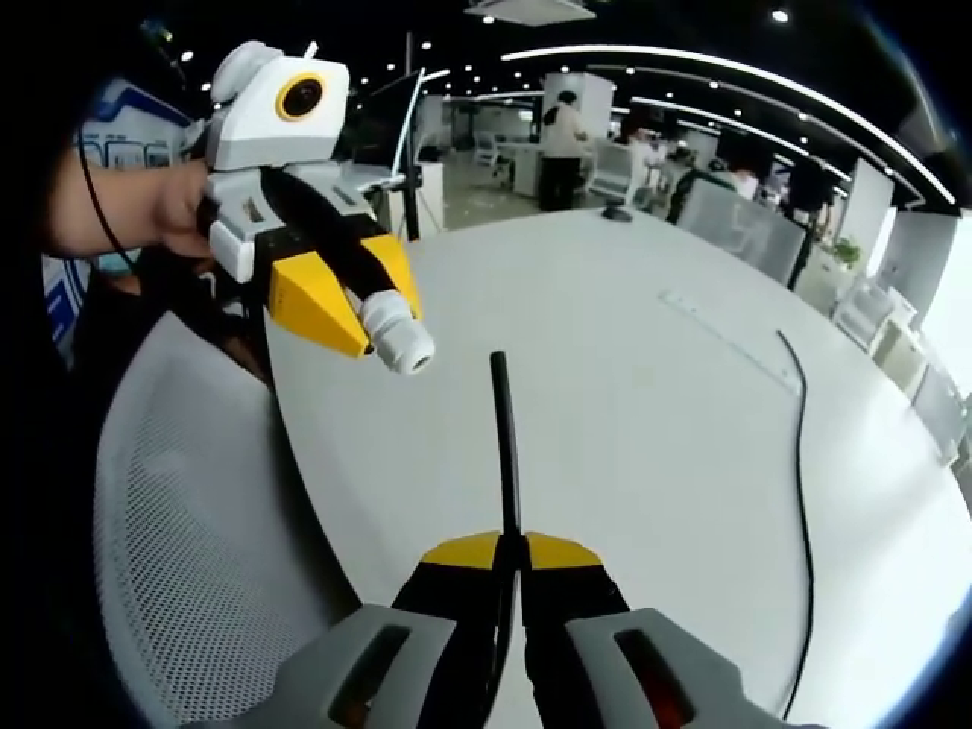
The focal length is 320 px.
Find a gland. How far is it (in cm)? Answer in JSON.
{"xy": [403, 342], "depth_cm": 10.6}
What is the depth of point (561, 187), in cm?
305.5
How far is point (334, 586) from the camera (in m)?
0.188
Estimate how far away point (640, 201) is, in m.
2.561
